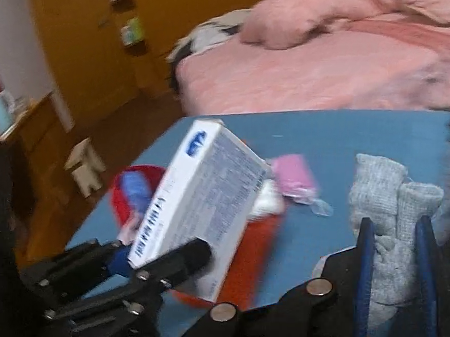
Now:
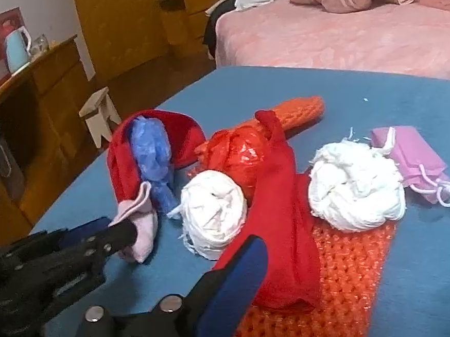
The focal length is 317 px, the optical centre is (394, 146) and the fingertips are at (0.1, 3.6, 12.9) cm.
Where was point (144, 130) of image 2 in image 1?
[129, 180]
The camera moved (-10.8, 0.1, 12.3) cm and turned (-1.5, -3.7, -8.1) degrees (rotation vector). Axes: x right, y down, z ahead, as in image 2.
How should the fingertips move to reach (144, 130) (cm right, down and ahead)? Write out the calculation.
In image 1: (129, 180)
Lens distortion: too large to triangulate
Depth by eye: about 19.5 cm
Right of the camera: about -20.1 cm
Down from the camera: about -1.3 cm
From the fingertips = (right, down, depth) - fingertips = (-20.1, -1.3, 19.5) - (0.1, 3.6, 12.9) = (-20.2, -4.9, 6.6) cm
Between the fingers? no
